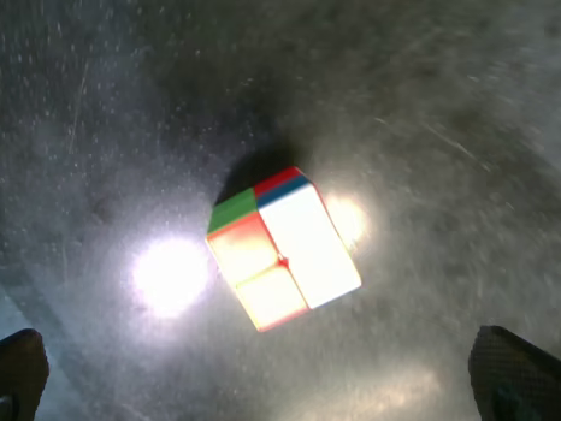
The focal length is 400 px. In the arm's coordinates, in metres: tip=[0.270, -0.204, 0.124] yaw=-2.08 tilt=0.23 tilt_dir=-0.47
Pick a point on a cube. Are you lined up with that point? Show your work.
Cube: at (283, 245)
Spot straight below the gripper: (238, 249)
Error right in the picture ≈ 0.019 m
Error up in the picture ≈ 0.003 m
Picture right, in the arm's axes = (cos(yaw), sin(yaw)) = (cos(-2.08), sin(-2.08)) = (-0.487, -0.873)
Picture up, in the arm's axes = (-sin(yaw), cos(yaw)) = (0.873, -0.487)
Move = error right * picture right + error up * picture up = 0.019 * (-0.487, -0.873) + 0.003 * (0.873, -0.487) = (-0.007, -0.018) m
New position = tip + move = (0.270, -0.204) + (-0.007, -0.018) = (0.263, -0.222) m
Distance to move = sqrt((-0.007)^2 + (-0.018)^2) = 0.019 m
Lined up (within 0.02 m)? 0.019 < 0.02, so yes
